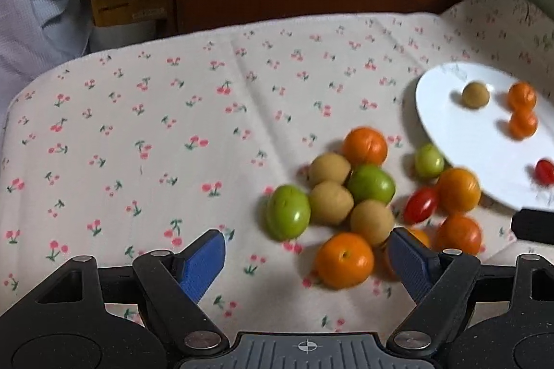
vertically in the picture, does the white plate at pixel (471, 139) go down or up to reach the red tomato at pixel (423, 202)?
[A] up
[B] down
B
For grasp planning: is the width of the orange at pixel (343, 262) less than 6 centimeters?
[A] Yes
[B] No
A
Destination is the orange at pixel (343, 262). Moving the white plate at pixel (471, 139) there: closer to the camera or farther from the camera?
[A] farther
[B] closer
B
To place the white plate at pixel (471, 139) at the orange at pixel (343, 262), which direction across the image would it travel, left or right?
[A] left
[B] right
A
Does the red tomato at pixel (423, 202) have to move left or right to be centred horizontally in the picture?
[A] left
[B] right
A
